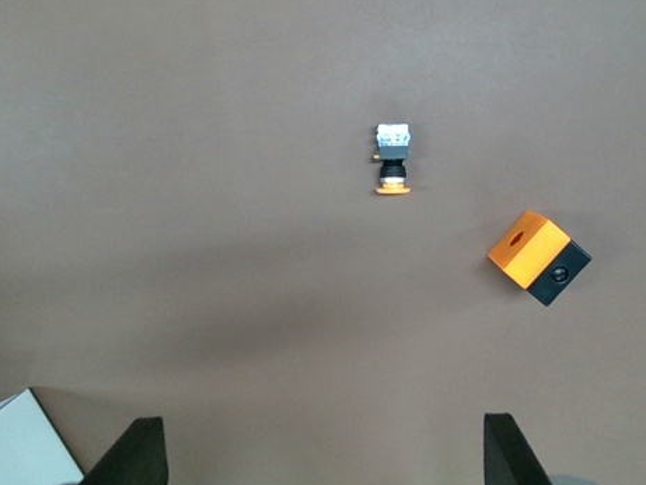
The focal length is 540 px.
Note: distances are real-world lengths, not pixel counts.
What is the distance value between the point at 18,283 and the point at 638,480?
2.658 feet

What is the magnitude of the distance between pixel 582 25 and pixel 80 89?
562 mm

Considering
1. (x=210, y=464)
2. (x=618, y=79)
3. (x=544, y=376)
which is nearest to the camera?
(x=618, y=79)

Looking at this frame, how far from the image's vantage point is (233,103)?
2.011 feet

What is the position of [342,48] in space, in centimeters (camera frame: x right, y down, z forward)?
(2.2, -21.4, 59.1)

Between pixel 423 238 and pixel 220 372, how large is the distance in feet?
0.975

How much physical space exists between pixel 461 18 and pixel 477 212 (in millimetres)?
215

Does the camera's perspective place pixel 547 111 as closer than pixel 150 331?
Yes

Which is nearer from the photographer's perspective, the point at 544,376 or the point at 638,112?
the point at 638,112

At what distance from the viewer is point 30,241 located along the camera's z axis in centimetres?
66.4

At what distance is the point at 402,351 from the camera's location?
0.658 meters

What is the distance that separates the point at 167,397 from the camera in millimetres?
692

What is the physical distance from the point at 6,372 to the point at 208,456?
27.0 centimetres

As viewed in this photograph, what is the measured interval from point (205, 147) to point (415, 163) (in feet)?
0.787

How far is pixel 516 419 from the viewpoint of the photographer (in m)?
0.666

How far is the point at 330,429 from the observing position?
686 mm

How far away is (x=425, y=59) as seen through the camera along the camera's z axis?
0.587m

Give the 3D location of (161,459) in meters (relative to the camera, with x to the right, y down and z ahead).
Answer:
(-0.044, 0.060, 0.154)

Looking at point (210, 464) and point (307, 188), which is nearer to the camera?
point (307, 188)

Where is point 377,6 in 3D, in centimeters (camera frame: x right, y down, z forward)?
(6.0, -25.7, 57.9)

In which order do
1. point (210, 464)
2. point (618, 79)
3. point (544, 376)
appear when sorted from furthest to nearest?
point (210, 464), point (544, 376), point (618, 79)

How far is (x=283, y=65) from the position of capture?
1.968 feet

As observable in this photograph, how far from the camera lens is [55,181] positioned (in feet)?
2.121
